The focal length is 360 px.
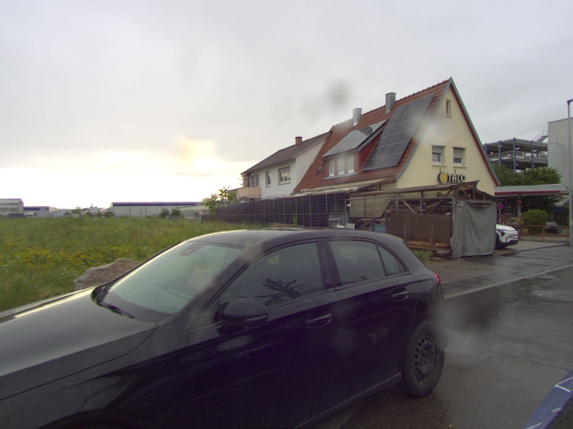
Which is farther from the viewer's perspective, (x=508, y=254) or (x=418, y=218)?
(x=508, y=254)

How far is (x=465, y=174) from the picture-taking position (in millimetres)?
21379

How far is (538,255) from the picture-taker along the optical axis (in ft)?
45.5

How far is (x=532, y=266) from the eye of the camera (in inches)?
435

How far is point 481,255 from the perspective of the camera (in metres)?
13.2

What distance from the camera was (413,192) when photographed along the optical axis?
1436 cm

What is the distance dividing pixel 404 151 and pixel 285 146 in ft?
72.4

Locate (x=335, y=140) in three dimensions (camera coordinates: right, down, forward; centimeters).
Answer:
(408, -590, 2945)

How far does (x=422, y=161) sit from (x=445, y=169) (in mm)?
1609

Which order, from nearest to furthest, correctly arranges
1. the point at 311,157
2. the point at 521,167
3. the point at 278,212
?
1. the point at 278,212
2. the point at 311,157
3. the point at 521,167

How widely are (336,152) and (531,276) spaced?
56.5 ft

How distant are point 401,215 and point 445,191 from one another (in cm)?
193

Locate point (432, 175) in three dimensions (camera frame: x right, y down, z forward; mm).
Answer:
(8391, -2153, 20461)

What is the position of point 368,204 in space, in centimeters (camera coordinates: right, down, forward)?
(379, -46, 1654)

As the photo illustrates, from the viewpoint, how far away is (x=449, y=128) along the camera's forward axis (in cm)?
2101

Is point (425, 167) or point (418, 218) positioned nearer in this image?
point (418, 218)

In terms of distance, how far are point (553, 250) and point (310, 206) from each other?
1162 centimetres

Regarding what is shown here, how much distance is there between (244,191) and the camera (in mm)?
37109

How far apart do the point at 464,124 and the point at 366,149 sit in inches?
232

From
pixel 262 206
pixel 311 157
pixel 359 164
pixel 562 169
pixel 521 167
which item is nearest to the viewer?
pixel 359 164

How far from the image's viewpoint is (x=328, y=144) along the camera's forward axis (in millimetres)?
30135

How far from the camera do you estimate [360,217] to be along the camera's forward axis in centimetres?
1750

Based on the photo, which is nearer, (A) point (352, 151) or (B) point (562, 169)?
(A) point (352, 151)
